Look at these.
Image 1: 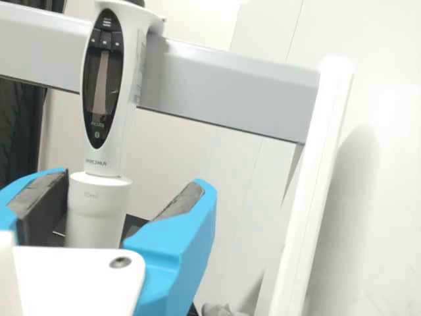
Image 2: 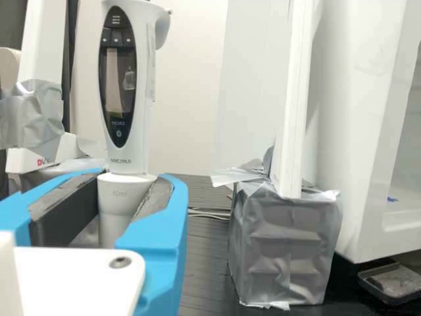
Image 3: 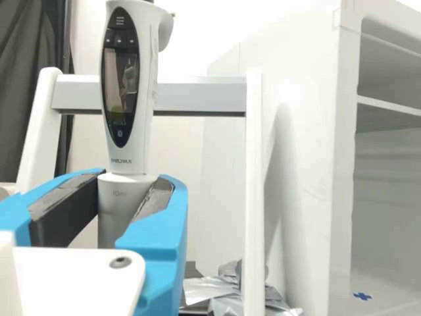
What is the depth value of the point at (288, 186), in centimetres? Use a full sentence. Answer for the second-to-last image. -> Seen from the camera, the point at (288, 186) lies at a depth of 27.3 centimeters.
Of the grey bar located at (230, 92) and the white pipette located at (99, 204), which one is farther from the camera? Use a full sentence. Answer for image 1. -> Of the white pipette located at (99, 204) and the grey bar located at (230, 92), the one sitting further away is the grey bar.
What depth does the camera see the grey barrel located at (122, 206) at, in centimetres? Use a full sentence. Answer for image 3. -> The grey barrel located at (122, 206) has a depth from the camera of 12.4 centimeters.
